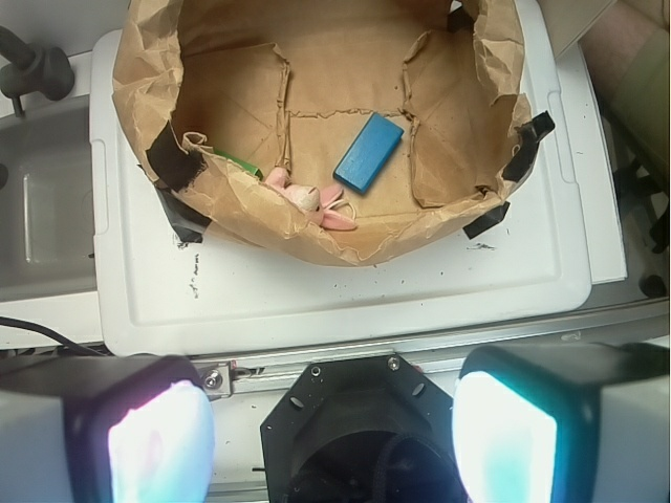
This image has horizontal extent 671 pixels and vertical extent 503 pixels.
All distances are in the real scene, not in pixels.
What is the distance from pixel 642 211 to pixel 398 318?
705 mm

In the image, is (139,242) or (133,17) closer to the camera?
(133,17)

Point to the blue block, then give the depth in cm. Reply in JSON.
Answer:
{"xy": [369, 152], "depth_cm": 27.5}

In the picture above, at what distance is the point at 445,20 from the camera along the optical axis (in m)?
0.281

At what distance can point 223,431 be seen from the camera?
0.298m

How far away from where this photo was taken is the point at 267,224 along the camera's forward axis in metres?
0.162

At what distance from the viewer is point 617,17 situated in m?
0.376

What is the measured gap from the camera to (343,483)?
186 mm

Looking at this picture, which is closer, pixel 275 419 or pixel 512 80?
pixel 512 80

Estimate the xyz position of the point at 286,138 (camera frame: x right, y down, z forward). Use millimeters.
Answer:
(-26, -96, 281)

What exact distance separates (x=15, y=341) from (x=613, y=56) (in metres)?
0.767

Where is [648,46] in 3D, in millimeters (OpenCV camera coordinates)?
(409, -261, 361)

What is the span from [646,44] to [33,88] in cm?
68.5

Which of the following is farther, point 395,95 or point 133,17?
point 395,95

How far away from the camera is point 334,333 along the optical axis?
27.6 centimetres

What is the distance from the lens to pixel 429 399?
0.837ft

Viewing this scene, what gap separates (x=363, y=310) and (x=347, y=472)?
0.119m

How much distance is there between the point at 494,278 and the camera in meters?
0.277
